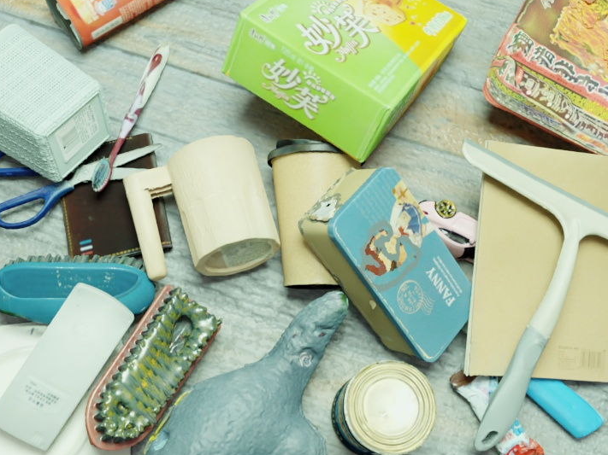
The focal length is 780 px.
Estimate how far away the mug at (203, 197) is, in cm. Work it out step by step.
Edge pixels: (189, 143), (226, 275)
Actual size across the line of sight ≈ 12.5 cm
Apparent size = √((226 - 189)² + (275 - 143)²) = 137 px
Depth = focal length × actual size / apparent size = 780 × 12.5 / 137 = 71.2 cm
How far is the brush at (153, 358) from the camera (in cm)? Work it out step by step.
Edge pixels: (196, 301), (97, 447)
Actual size across the line of sight ≈ 15.0 cm
Apparent size = √((196 - 97)² + (447 - 301)²) = 176 px
Depth = focal length × actual size / apparent size = 780 × 15.0 / 176 = 66.5 cm
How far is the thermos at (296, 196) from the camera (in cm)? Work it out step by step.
Edge pixels: (313, 139), (313, 287)
Actual size across the line of sight ≈ 13.7 cm
Apparent size = 287 - 139 = 148 px
Depth = focal length × actual size / apparent size = 780 × 13.7 / 148 = 72.2 cm
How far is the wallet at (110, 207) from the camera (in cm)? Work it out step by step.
Edge pixels: (131, 135), (130, 257)
Actual size across the line of sight ≈ 11.7 cm
Apparent size = √((131 - 130)² + (257 - 135)²) = 122 px
Depth = focal length × actual size / apparent size = 780 × 11.7 / 122 = 74.8 cm
